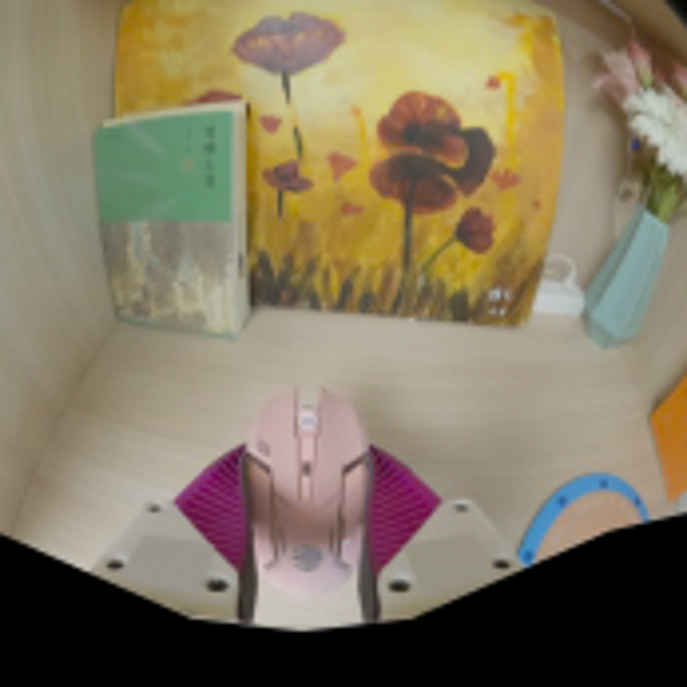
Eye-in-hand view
Operator: Where along the depth axis is the surface at 518,299, counting from the camera?
Robot: approx. 0.369 m
Operator: Along the viewing direction, how far away is the surface at 510,430?
Robot: approx. 0.303 m
Operator: is the surface at 438,220 further away than 0.2 m from cam
True or false?
Robot: true
